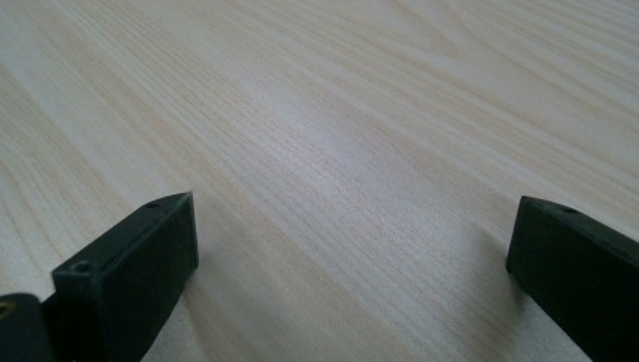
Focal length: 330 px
Question: Need to know the nearer one: point (476,77) or point (395,343).
Answer: Closer: point (395,343)

Question: Calculate the distance from point (42,97) to point (395,343). Measure in centimetres.
Answer: roughly 15.7 centimeters

Question: What depth would a depth sensor at the camera report for point (33,113)? Measure in centimetres.
Answer: Roughly 12.5 centimeters.

